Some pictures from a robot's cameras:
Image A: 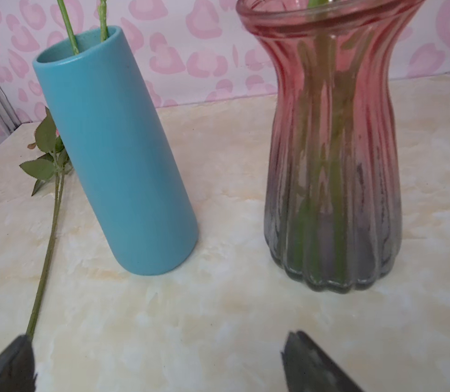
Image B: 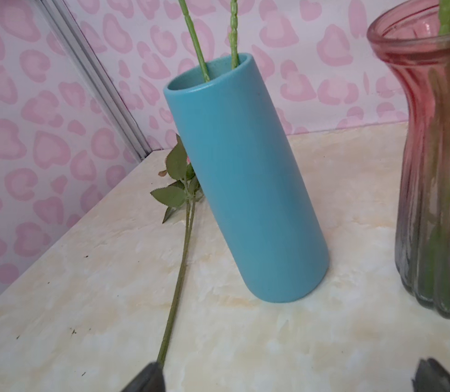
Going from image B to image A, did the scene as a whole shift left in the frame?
yes

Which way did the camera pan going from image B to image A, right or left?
right

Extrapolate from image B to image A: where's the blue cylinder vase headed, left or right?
left

